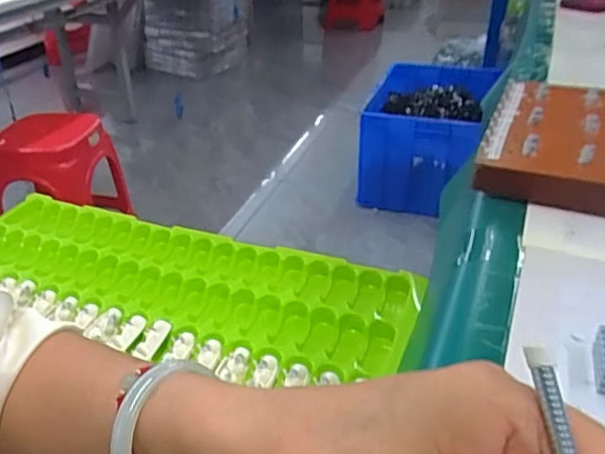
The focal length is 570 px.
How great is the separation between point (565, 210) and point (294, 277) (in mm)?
323

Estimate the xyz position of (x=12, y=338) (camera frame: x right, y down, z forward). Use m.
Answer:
(-0.149, 0.057, 0.279)

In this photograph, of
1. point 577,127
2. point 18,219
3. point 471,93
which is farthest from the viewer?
point 471,93

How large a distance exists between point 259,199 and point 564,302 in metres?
2.203

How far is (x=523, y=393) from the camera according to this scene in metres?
0.170

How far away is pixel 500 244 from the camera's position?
17.15 inches

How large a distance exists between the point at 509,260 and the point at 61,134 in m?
1.446

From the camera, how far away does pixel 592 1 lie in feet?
3.755

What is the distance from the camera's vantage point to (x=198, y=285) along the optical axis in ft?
2.198

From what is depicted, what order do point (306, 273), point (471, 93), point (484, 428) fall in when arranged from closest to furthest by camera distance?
point (484, 428) → point (306, 273) → point (471, 93)

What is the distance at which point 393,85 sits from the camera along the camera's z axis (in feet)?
8.441

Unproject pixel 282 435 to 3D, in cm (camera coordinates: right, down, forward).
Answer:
(-0.7, 6.3, 17.3)

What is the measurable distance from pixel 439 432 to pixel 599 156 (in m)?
0.391

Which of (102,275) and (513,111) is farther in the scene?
(102,275)

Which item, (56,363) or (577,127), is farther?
(577,127)

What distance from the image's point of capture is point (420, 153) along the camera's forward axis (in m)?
2.041

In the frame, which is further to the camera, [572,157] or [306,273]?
[306,273]

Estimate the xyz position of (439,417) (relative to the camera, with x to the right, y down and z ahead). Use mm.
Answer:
(38, 54, 169)

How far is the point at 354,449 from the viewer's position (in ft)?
0.545

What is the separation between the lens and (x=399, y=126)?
2.004 m

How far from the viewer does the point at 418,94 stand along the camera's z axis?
7.612 ft

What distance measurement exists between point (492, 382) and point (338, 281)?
0.515 metres

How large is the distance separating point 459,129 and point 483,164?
1.490 metres
